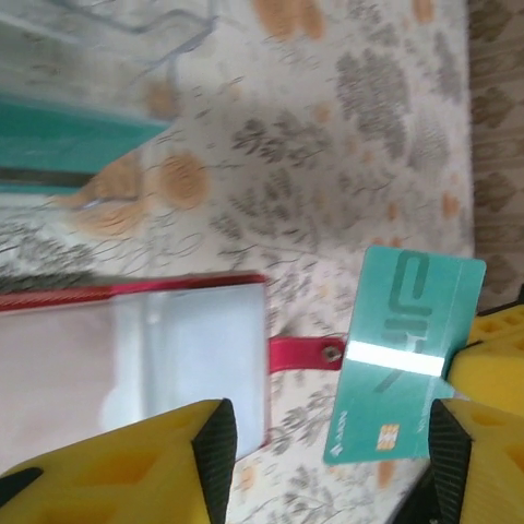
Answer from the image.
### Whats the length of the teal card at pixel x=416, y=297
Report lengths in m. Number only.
0.084

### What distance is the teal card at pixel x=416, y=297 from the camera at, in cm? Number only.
15.6

